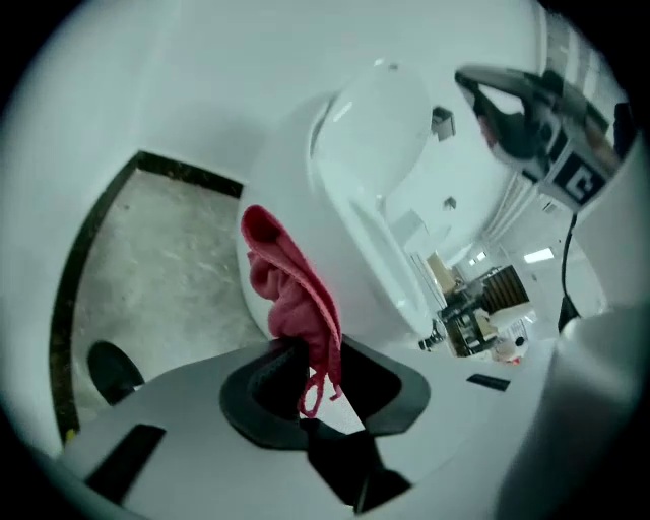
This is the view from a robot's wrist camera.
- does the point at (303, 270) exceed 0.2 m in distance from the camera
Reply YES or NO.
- NO
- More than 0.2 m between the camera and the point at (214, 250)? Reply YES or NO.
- YES
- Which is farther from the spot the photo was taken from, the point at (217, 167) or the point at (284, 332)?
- the point at (217, 167)
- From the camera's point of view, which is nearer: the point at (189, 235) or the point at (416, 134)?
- the point at (416, 134)
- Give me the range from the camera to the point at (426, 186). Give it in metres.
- roughly 1.00 m
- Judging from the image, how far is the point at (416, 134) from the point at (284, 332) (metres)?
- roughly 0.59 m
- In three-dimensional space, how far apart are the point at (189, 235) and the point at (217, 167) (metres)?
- roughly 0.31 m
